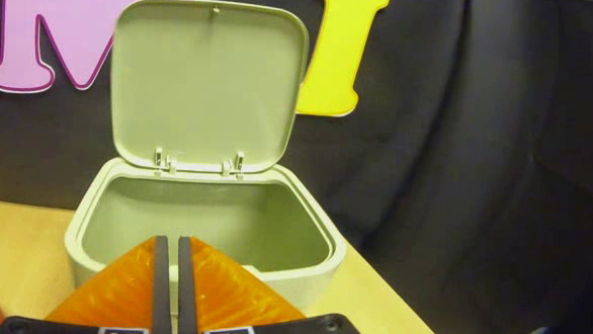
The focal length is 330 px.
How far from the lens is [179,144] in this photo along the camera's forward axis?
0.313 metres

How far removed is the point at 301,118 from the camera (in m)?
0.575

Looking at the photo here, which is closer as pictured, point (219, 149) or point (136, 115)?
point (136, 115)

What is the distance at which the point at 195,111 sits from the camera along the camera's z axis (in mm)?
302

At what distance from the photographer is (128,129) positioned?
0.286 metres

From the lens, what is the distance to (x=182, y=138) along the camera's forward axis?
31.1 centimetres

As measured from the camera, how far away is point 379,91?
0.616 meters

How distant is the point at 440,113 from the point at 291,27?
572 millimetres

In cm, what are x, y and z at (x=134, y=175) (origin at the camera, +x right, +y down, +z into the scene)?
(-15.3, 1.3, 28.7)

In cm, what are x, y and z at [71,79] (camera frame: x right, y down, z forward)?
(-31.5, -13.5, 36.6)

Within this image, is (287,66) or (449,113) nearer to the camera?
(287,66)

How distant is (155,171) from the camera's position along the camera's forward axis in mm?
301

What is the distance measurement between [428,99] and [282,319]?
2.311 ft

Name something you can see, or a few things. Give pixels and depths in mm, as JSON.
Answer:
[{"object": "bin", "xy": [202, 230], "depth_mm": 364}]

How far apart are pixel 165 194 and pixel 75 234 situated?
0.149m

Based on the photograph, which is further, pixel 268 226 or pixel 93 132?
pixel 93 132

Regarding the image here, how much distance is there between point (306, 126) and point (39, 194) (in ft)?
1.726

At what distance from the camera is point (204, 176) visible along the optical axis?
0.321 metres
